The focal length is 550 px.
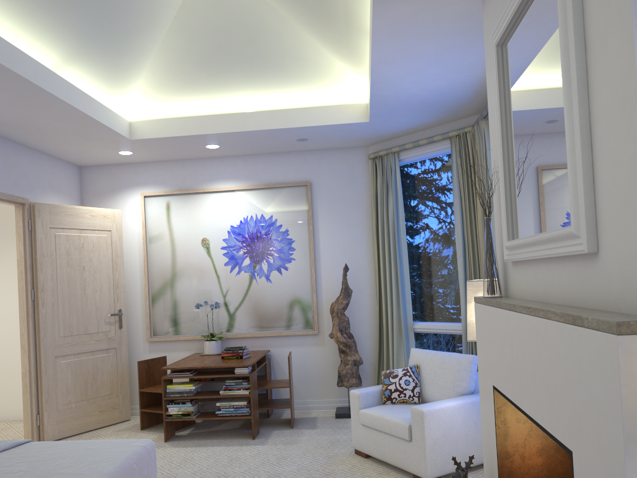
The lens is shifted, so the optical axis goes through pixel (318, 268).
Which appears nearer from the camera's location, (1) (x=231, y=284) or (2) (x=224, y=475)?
(2) (x=224, y=475)

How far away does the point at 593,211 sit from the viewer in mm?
1415

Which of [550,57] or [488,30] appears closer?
[550,57]

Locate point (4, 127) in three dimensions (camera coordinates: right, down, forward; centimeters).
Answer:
(-234, -105, 410)

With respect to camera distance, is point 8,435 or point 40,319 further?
point 8,435

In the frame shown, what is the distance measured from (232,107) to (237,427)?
275 cm

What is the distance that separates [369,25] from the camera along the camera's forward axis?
10.0ft

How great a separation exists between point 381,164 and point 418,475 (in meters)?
2.83

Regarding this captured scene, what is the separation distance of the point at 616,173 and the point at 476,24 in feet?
5.96

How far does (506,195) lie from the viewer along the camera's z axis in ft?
7.14

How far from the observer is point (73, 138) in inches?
176

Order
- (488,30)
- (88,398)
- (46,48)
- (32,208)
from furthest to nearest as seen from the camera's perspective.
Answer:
(88,398) → (32,208) → (46,48) → (488,30)

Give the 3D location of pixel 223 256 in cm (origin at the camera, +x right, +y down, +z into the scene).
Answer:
(-92, -12, 536)

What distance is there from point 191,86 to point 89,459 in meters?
3.08

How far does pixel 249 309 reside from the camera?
533 cm

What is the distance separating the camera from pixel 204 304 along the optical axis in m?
5.37

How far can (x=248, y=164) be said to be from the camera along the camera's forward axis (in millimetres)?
5367

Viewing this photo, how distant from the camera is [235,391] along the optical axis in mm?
4444

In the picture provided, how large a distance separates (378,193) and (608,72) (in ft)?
12.4

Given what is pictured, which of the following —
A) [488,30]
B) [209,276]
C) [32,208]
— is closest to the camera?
[488,30]

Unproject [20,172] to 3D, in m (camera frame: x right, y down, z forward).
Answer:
(-2.45, -0.79, 4.54)

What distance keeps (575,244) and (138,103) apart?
403cm

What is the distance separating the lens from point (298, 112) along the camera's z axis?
449cm
